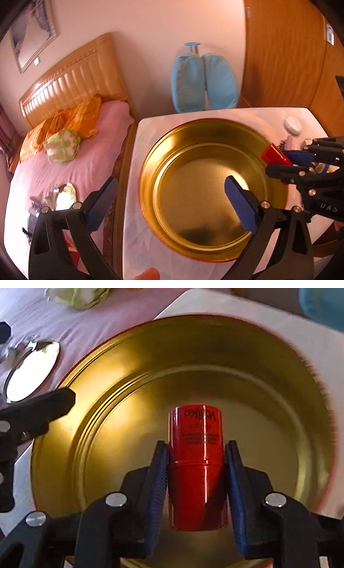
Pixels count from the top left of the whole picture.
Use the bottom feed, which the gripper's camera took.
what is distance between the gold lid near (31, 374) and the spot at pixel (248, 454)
0.788 m
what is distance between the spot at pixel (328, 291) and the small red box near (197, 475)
0.691 m
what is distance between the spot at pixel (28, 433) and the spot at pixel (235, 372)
0.256 m
